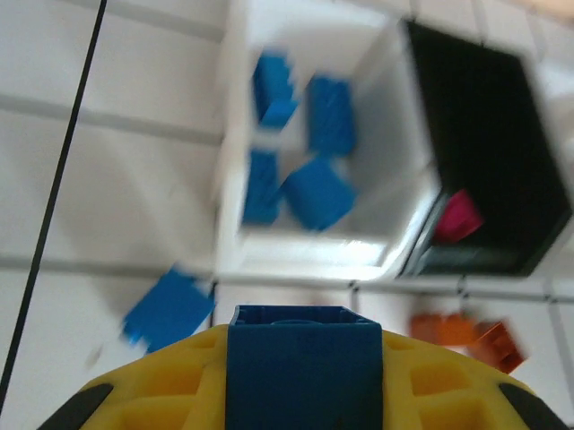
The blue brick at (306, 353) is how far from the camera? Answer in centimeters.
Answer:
6.6
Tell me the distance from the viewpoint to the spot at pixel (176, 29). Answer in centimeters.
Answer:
28.0
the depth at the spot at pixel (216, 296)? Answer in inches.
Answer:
8.8
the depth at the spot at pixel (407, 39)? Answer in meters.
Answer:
0.244
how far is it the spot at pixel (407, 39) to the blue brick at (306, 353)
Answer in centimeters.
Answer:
24.5
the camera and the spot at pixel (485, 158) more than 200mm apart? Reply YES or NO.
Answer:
YES.
